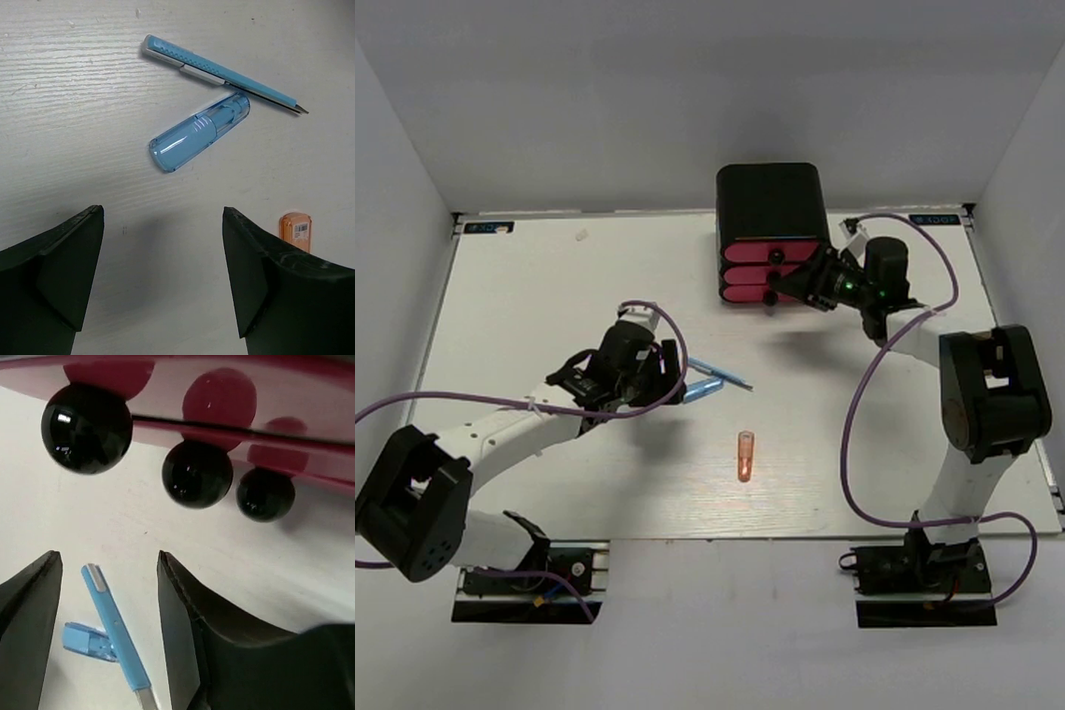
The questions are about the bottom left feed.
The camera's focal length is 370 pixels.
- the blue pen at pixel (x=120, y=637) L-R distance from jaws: right 0.2 cm
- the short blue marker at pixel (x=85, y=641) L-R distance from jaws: left 3.1 cm
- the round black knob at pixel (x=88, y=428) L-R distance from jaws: left 0.4 cm
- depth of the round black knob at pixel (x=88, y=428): 10.4 cm
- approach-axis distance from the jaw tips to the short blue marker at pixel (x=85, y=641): 4.7 cm
